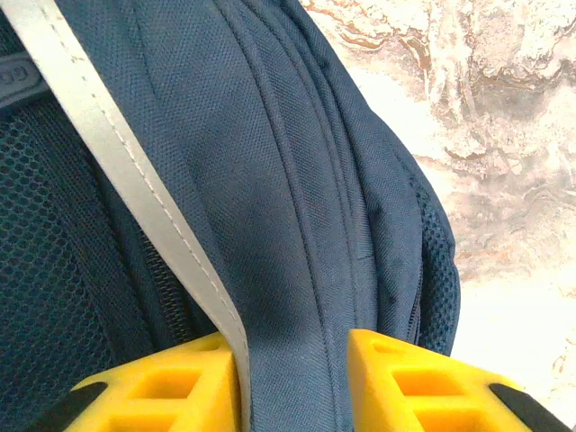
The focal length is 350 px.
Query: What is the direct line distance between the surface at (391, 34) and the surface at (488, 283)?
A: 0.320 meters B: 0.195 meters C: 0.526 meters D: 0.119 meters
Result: B
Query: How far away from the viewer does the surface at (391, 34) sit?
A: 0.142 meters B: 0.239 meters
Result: B
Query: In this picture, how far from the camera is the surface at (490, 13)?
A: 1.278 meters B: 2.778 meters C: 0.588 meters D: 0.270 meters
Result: D
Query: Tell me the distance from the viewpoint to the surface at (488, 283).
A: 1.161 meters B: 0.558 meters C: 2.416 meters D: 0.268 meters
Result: D
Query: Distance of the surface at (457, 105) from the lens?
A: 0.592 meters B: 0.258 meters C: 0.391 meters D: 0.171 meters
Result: B
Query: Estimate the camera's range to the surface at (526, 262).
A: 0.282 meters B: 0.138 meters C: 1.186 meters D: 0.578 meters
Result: A
